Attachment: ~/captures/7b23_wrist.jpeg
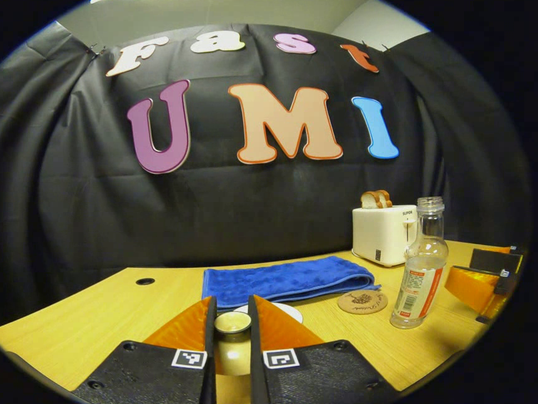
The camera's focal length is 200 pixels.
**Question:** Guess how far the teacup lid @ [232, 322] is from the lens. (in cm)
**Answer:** 10.9

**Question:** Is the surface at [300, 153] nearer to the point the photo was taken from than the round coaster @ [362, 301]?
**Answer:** No

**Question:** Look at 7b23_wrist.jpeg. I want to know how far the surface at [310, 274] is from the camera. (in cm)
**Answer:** 37.1

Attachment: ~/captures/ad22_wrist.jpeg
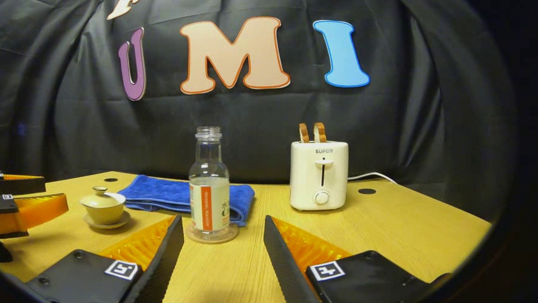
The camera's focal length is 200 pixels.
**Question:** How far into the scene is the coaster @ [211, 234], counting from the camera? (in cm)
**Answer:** 27.9

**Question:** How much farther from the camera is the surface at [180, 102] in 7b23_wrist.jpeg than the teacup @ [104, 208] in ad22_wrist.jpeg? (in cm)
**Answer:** 24.1

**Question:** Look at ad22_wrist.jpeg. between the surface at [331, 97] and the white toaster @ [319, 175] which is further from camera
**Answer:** surface at [331, 97]

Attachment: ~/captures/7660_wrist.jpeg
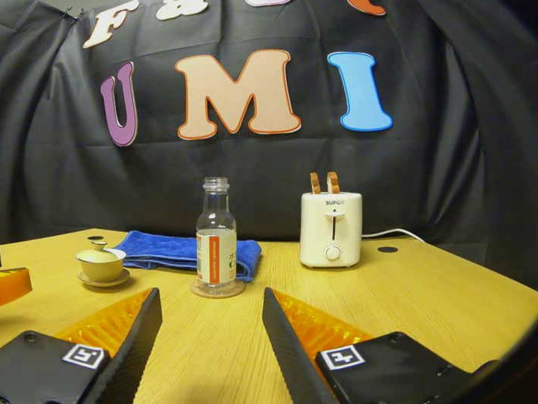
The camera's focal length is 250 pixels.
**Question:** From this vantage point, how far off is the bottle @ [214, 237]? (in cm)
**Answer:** 33.9

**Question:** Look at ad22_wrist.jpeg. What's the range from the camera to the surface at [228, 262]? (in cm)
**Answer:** 22.6

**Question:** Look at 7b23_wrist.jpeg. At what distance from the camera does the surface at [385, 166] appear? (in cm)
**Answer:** 65.0

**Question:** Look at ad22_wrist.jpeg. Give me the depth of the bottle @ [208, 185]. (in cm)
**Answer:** 26.0

